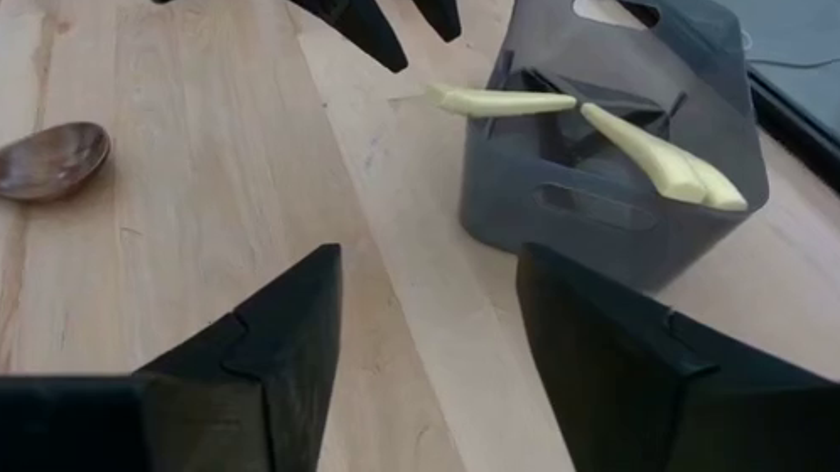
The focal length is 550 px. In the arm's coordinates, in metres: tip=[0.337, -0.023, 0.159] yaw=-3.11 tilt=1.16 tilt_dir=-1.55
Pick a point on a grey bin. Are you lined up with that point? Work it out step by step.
Grey bin: at (559, 193)
Spot straight below the gripper: below the image
Gap right in the image: about 0.078 m
Gap up in the image: about 0.112 m
Image right, in the arm's axes = (cos(yaw), sin(yaw)) = (cos(-3.11), sin(-3.11)) = (-1.000, -0.032)
Image up, in the arm's axes = (-sin(yaw), cos(yaw)) = (0.032, -1.000)
Move = gap right * image right + gap up * image up = 0.078 * (-1.000, -0.032) + 0.112 * (0.032, -1.000) = (-0.074, -0.114) m
Goal = tip + move = (0.337, -0.023) + (-0.074, -0.114) = (0.263, -0.137) m
Distance to move = sqrt((-0.074)^2 + (-0.114)^2) = 0.136 m
Lined up (within 0.02 m)? 0.136 >= 0.02, so no
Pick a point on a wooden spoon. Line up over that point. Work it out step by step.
Wooden spoon: at (32, 171)
Spot straight below the gripper: below the image
Gap right in the image: about -0.208 m
Gap up in the image: about 0.161 m
Image right, in the arm's axes = (cos(yaw), sin(yaw)) = (cos(-3.11), sin(-3.11)) = (-1.000, -0.032)
Image up, in the arm's axes = (-sin(yaw), cos(yaw)) = (0.032, -1.000)
Move = gap right * image right + gap up * image up = -0.208 * (-1.000, -0.032) + 0.161 * (0.032, -1.000) = (0.213, -0.154) m
Goal = tip + move = (0.337, -0.023) + (0.213, -0.154) = (0.550, -0.177) m
Distance to move = sqrt(0.213^2 + (-0.154)^2) = 0.263 m
Lined up before moving (within 0.02 m)? 0.263 >= 0.02, so no
